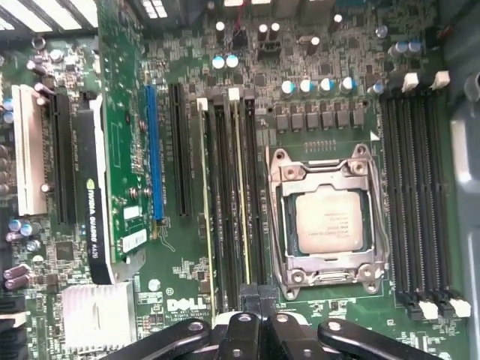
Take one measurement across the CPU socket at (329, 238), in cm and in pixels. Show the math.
Actual size: about 8.4 cm
Edge pixels: (325, 160), (332, 284)
Apparent size = sqrt((332 - 325)^2 + (284 - 160)^2) = 124 px
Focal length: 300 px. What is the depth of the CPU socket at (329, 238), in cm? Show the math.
Distance from the camera = focal length * actual size / apparent size = 300 * 8.4 / 124 = 20.3 cm
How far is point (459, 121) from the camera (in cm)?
20.2
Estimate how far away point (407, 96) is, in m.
0.20
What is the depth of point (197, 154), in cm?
20.4
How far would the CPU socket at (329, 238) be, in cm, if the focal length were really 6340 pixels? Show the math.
Distance from the camera = focal length * actual size / apparent size = 6340 * 8.4 / 124 = 429.5 cm
